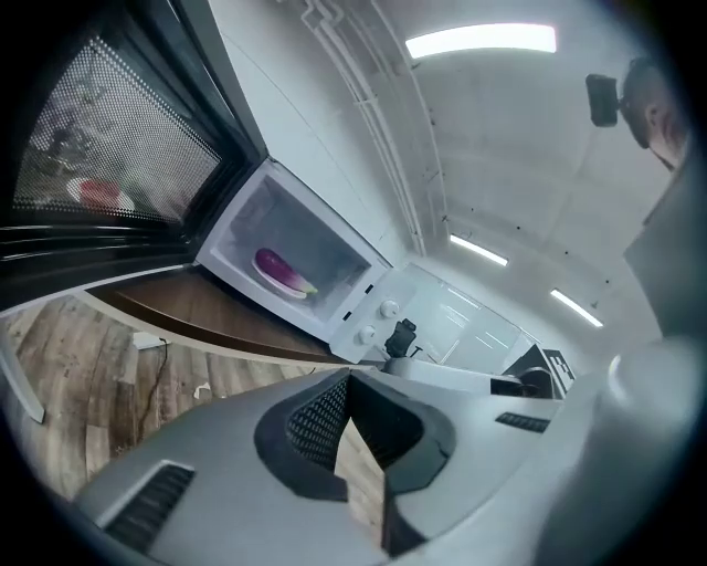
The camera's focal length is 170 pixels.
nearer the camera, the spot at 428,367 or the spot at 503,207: The spot at 428,367.
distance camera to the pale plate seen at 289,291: 0.36 meters.
